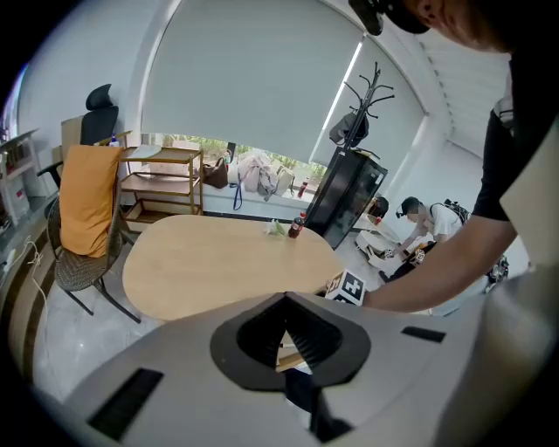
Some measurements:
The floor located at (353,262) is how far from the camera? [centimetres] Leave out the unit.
154.1

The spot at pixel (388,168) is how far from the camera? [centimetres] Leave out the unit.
168.8

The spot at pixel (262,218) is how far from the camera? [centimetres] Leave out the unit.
146.7

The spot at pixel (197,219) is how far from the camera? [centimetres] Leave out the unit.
60.8

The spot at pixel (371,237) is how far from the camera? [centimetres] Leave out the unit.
179.1

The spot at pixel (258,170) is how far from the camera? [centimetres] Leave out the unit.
112.0

